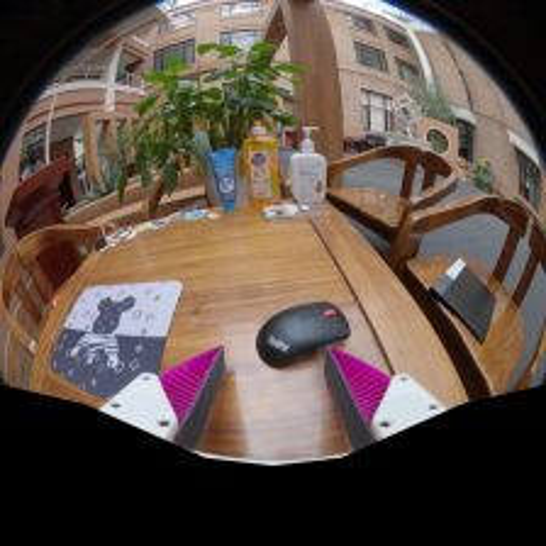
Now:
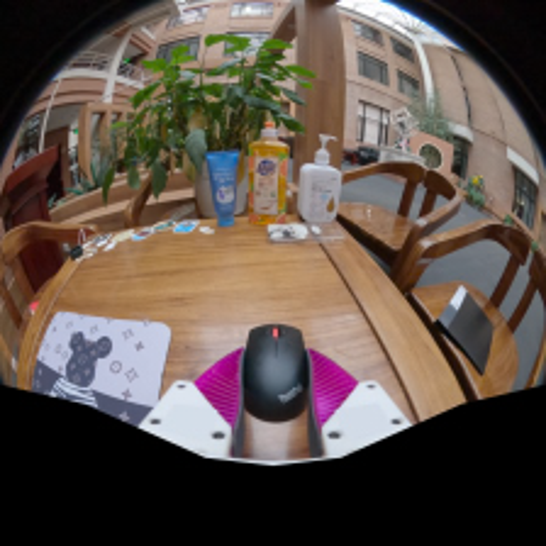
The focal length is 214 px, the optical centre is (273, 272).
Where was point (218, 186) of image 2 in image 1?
[220, 178]
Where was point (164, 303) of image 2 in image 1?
[178, 268]
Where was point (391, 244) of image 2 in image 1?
[389, 223]
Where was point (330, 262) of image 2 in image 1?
[315, 231]
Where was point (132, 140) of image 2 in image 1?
[142, 145]
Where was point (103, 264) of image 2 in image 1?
[126, 249]
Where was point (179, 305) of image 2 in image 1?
[190, 268]
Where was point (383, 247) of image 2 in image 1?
[382, 225]
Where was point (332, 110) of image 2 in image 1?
[329, 102]
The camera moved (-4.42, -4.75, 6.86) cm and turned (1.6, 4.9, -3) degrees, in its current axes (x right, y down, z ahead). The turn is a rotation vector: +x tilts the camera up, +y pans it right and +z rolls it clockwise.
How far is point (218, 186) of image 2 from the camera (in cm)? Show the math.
Match in image 1: (220, 178)
Lens distortion: too large to triangulate
Depth ≈ 39.7 cm
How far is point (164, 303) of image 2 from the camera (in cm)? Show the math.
Match in image 1: (178, 268)
Lens distortion: too large to triangulate
Depth ≈ 25.5 cm
